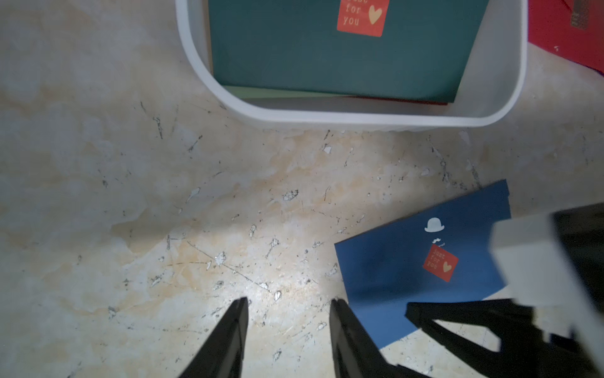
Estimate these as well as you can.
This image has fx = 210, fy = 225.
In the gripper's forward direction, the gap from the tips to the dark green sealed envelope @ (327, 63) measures 0.127 metres.
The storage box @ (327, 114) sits 0.098 metres from the gripper's fingertips.
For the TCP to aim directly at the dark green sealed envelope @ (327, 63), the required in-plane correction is 0.027 metres right and 0.096 metres up.
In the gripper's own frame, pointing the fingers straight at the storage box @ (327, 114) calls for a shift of 0.020 metres right and 0.069 metres up.
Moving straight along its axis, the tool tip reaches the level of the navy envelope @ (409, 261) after 0.100 metres.
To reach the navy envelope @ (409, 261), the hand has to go right.
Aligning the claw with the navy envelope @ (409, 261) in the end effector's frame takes 0.120 metres right and 0.072 metres down.
